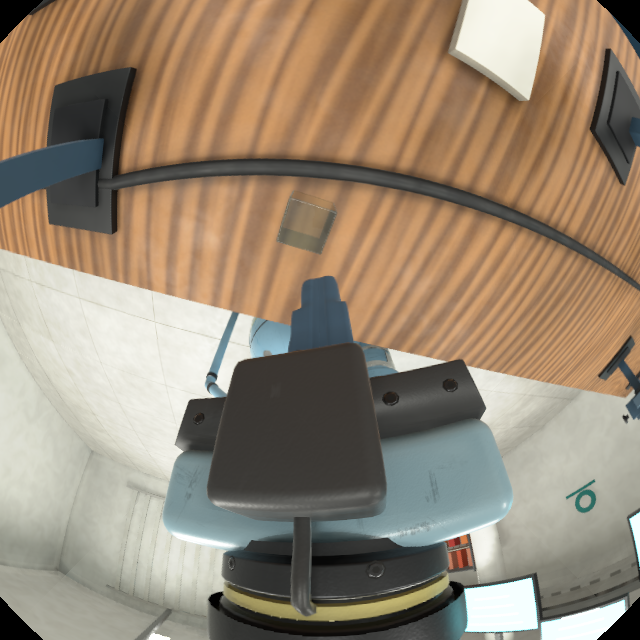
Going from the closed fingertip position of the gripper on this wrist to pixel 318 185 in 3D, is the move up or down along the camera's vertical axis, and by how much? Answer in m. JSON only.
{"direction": "up", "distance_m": 0.169}

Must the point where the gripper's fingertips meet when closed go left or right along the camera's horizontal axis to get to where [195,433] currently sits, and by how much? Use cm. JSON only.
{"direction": "left", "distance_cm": 4.1}

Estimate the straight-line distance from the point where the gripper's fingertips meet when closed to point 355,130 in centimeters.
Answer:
26.0

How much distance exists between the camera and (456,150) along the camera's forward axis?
27.2 centimetres

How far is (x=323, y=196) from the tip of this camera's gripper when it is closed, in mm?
228

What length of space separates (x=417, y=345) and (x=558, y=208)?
0.421 meters

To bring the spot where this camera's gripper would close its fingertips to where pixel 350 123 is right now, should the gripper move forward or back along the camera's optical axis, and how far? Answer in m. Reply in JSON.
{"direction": "forward", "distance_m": 0.102}

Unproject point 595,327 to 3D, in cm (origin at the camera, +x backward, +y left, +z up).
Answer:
(-50.0, -93.8, -2.6)

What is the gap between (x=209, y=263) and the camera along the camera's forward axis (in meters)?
0.381

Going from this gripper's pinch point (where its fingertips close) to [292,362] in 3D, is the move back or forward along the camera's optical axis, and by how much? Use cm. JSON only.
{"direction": "back", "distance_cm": 10.3}

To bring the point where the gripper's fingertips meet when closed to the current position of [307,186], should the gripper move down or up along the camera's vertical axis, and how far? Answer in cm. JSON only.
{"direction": "up", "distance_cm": 16.7}

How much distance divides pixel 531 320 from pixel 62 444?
6.914m

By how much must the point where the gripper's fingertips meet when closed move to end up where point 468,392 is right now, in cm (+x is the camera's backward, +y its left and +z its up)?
(9.7, -3.9, -3.5)

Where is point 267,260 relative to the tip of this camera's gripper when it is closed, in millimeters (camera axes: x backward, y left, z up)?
(-225, 83, 78)

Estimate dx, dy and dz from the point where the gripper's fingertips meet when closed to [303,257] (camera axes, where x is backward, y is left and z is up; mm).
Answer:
(-224, 27, 81)

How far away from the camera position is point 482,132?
248 millimetres

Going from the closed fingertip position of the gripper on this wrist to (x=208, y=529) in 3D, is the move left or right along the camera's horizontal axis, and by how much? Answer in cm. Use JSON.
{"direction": "left", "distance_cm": 3.0}

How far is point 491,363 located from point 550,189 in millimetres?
446

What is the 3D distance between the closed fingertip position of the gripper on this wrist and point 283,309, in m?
0.290

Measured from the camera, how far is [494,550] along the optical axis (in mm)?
1592
